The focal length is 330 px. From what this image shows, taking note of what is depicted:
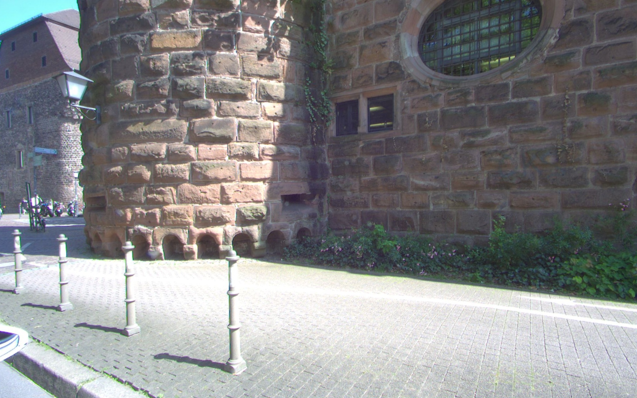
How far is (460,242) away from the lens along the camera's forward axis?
6.51m

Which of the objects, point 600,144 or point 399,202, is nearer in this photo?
point 600,144

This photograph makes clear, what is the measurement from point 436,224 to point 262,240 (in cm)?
368

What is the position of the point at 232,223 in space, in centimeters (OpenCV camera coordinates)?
(-179, 50, 690)

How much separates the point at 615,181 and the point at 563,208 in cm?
80

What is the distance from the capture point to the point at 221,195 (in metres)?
6.84

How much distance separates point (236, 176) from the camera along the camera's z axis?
6881 millimetres

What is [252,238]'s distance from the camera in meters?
7.04

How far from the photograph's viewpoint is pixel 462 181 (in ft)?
21.5

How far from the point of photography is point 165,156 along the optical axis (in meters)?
6.76

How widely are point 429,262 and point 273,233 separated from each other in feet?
11.5

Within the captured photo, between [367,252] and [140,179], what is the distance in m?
4.83

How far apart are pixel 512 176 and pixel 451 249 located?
1723 millimetres

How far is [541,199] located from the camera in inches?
231

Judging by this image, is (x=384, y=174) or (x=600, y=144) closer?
(x=600, y=144)

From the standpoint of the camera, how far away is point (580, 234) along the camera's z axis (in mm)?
4849

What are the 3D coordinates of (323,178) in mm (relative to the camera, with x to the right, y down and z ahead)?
(108, -466, 7967)

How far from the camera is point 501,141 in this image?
6.16 metres

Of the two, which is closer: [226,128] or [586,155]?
[586,155]

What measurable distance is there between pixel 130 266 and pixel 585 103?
28.3 feet

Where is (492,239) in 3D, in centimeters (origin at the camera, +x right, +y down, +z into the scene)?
(281, 63, 531)
